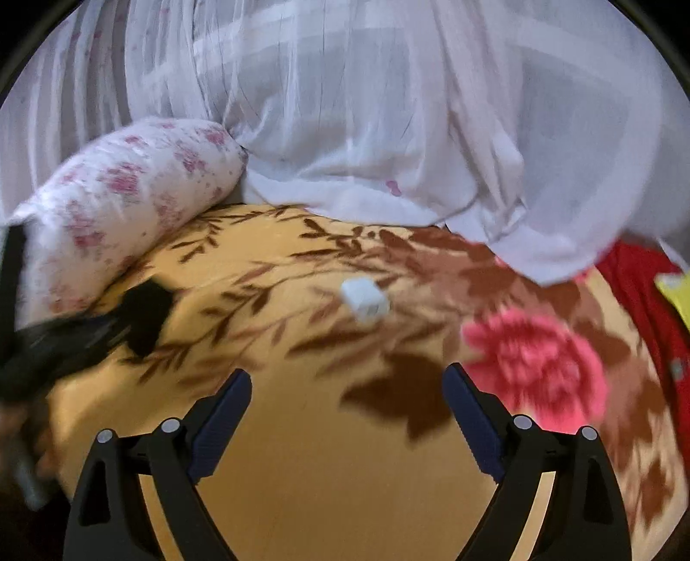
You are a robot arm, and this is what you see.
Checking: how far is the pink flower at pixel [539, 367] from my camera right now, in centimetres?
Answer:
22.1 centimetres
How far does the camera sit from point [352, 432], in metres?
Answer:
0.196 metres
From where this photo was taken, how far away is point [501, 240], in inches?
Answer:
15.5 inches
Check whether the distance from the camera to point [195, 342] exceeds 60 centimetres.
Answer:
No
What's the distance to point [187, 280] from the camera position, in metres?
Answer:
0.354 metres
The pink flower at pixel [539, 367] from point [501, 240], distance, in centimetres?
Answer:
25.2 centimetres
